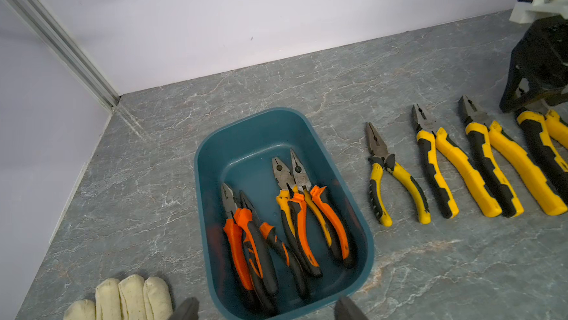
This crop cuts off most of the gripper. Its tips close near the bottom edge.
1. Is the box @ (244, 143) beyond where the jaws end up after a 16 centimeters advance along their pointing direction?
Yes
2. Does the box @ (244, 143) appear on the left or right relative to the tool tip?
left
